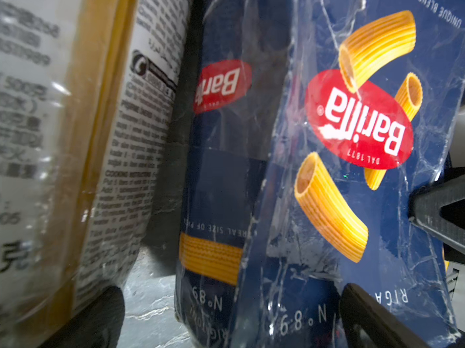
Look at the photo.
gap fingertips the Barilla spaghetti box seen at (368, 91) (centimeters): 10
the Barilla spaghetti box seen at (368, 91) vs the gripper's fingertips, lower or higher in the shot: higher
